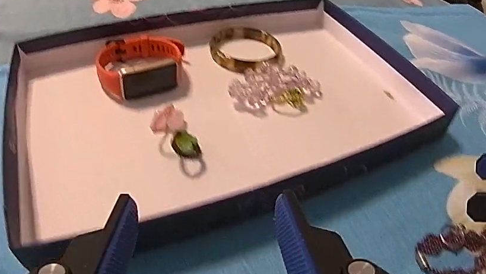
Hey, quick question: would the orange watch located at (x=156, y=72) be narrow enough for the gripper if the fingers open to 10 cm?
yes

Must the orange watch located at (x=156, y=72) go left or right to be in the horizontal centre of the picture?
right

How must the orange watch located at (x=156, y=72) translate in the camera frame (left/right, up/down, forward/back) to arrive where the green pendant located at (x=186, y=145) is? In cm, please.
right: 2.2 cm, then down: 4.7 cm, then back: 3.4 cm

